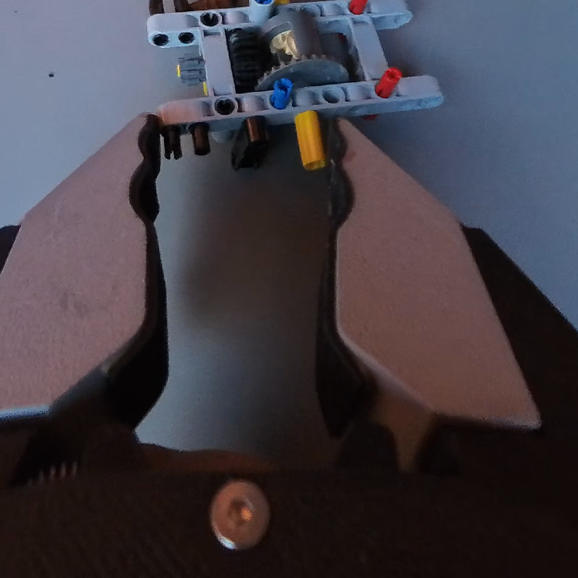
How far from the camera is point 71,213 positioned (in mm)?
91

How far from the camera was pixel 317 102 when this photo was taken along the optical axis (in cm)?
13.9

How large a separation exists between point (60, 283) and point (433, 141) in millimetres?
131

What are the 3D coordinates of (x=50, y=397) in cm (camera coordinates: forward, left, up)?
(6.7, 3.1, -1.3)

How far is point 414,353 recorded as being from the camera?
0.076m

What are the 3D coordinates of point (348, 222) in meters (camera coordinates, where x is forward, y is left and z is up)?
(0.094, -0.011, 0.014)

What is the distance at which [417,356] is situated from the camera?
76 millimetres

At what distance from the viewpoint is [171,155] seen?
0.438ft

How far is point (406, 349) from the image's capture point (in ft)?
0.251

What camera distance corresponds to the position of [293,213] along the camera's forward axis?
0.518ft

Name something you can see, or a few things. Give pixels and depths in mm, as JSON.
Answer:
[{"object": "yellow axle", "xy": [311, 139], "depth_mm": 135}]

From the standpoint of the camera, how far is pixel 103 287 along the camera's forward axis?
8.0 cm

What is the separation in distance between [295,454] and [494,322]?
0.090 meters
